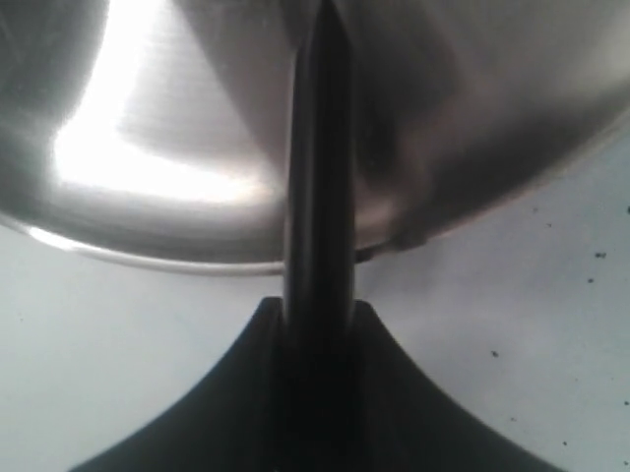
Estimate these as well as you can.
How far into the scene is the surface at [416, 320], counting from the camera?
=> Its depth is about 13.8 cm.
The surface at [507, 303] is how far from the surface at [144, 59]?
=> Somewhere around 11.2 cm.
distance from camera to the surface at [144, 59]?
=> I'd estimate 11.5 cm.
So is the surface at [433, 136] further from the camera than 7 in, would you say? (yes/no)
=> no
